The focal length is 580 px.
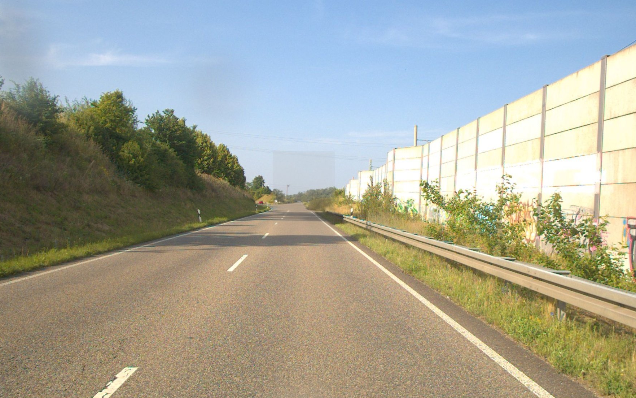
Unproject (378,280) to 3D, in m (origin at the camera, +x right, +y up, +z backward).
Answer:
(1.24, -1.57, -11.89)

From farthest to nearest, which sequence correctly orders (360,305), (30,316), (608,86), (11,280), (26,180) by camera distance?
1. (26,180)
2. (608,86)
3. (11,280)
4. (360,305)
5. (30,316)

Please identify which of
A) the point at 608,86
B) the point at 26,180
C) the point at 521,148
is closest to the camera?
the point at 608,86

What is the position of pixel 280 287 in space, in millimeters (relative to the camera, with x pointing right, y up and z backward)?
(-690, -1529, -10585)

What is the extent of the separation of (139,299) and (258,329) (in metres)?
2.78

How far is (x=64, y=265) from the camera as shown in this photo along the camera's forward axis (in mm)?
13380

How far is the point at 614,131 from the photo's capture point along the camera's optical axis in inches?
735

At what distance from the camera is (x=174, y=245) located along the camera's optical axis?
20.1 meters

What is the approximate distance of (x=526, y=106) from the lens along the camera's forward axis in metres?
26.6

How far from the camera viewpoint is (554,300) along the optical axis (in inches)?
311

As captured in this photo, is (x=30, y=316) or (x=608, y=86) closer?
(x=30, y=316)

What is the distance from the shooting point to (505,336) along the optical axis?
22.3ft

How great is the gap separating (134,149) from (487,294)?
1487 inches

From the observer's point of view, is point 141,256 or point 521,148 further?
point 521,148

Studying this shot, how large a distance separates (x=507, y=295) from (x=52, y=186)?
2267cm

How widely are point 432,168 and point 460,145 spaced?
29.4 feet

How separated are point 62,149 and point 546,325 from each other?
32.3 m

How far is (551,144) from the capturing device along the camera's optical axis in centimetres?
2364

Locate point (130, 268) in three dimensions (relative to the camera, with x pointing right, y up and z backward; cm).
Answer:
(-425, -149, -1320)

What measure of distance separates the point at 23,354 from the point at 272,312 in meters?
3.35

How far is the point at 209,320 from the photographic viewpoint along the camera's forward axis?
754 centimetres

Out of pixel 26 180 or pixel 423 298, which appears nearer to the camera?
pixel 423 298

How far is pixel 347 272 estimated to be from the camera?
43.0 ft
